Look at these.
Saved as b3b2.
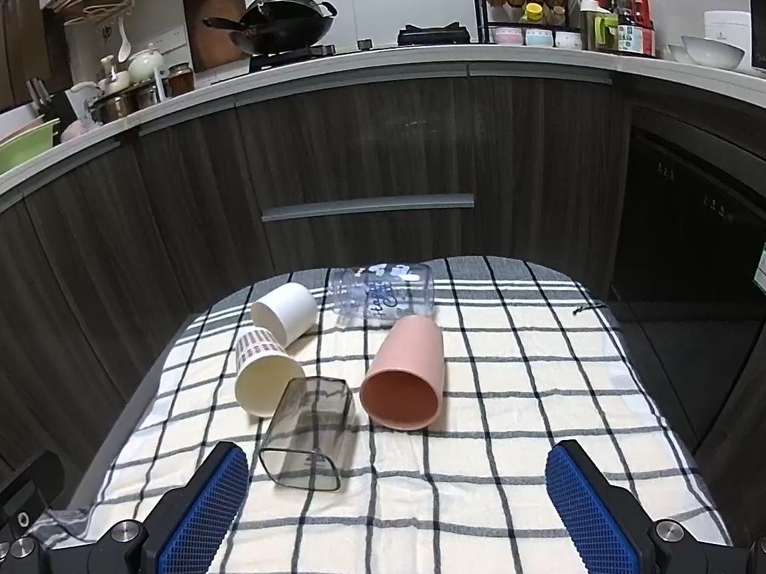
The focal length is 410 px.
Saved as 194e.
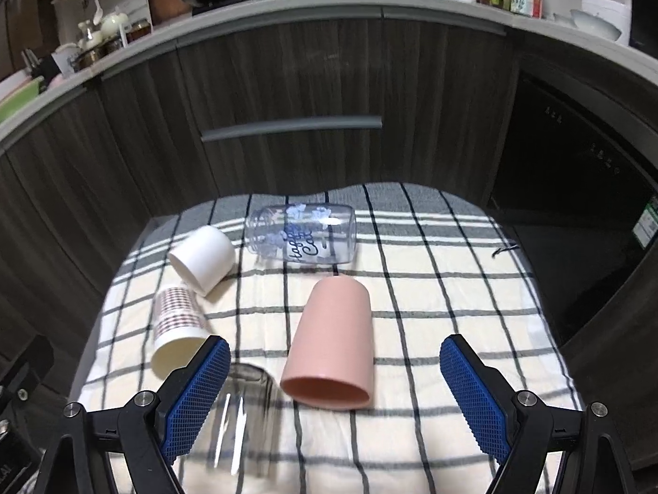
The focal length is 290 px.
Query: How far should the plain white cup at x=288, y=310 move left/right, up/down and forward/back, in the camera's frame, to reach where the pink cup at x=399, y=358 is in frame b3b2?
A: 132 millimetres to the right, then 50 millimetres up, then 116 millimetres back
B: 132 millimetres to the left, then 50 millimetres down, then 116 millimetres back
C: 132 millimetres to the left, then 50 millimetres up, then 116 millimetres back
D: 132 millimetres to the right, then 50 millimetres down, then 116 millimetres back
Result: D
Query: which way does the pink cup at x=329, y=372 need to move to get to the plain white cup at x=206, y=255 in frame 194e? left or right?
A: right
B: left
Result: B
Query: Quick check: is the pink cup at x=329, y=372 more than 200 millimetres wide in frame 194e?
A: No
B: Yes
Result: A
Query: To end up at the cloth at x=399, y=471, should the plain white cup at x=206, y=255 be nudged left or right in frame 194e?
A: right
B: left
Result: A
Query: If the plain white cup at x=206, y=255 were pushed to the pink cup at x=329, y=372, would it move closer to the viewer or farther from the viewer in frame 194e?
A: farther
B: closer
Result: B
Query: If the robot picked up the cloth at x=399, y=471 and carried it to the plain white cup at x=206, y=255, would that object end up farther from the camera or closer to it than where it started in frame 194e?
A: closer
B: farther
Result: B
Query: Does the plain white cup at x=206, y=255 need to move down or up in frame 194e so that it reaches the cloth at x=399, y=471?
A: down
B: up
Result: A
